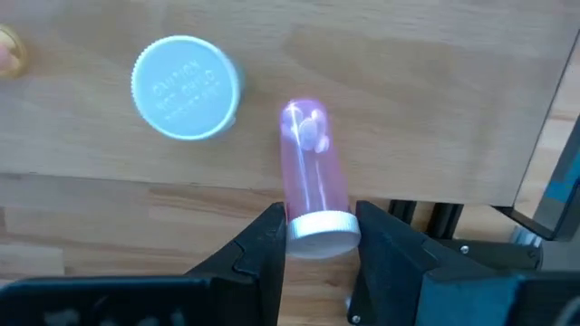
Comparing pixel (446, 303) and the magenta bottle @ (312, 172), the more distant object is the magenta bottle @ (312, 172).
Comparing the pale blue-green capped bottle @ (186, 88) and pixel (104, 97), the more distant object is pixel (104, 97).
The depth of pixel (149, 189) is 30.0 cm.
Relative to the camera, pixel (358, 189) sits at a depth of 15.8 cm.
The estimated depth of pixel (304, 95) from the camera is 13.9 cm.
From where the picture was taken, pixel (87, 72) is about 12.6 cm away.
